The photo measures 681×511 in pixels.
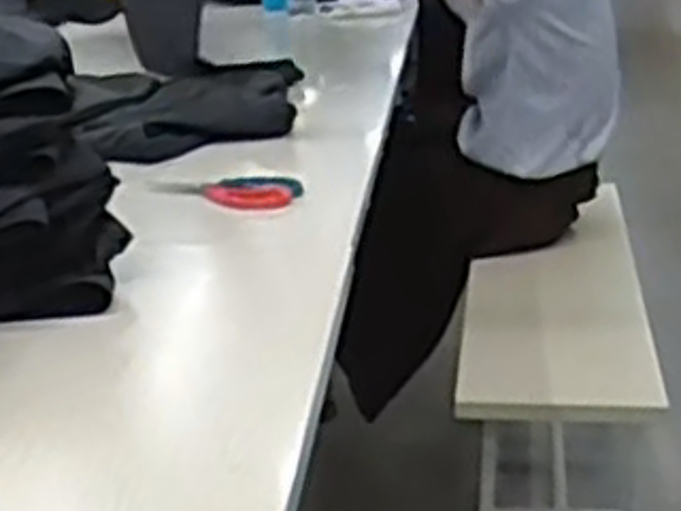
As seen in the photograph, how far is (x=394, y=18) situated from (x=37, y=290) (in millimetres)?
1735

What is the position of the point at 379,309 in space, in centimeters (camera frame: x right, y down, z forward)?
(7.1, 9.9, 235.9)

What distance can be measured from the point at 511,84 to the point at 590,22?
18.1 cm

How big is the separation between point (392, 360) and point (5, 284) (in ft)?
4.340

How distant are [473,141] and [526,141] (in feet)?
0.332

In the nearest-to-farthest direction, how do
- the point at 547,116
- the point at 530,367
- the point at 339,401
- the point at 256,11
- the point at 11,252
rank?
the point at 11,252 < the point at 530,367 < the point at 547,116 < the point at 339,401 < the point at 256,11

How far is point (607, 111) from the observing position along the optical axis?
7.270 feet

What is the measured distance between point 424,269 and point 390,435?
301mm

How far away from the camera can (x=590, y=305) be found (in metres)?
1.996

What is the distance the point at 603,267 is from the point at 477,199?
248 mm

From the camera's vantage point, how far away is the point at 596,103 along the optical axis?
86.63 inches

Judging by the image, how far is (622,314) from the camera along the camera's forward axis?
196.8cm

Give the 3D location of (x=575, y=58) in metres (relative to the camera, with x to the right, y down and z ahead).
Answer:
(0.384, -0.321, 2.142)

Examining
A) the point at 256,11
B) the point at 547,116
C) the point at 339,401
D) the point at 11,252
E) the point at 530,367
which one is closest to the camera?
the point at 11,252

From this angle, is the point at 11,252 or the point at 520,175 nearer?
the point at 11,252

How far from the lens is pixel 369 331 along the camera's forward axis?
237.9 cm

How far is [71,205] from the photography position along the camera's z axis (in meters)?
1.150

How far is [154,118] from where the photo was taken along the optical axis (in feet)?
5.475

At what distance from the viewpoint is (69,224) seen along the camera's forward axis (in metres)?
1.145

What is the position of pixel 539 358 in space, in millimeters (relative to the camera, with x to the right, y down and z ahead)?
(283, 147, 1846)

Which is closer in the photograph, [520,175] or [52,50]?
[52,50]

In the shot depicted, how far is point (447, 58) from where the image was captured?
2.219 m

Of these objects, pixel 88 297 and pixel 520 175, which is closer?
pixel 88 297
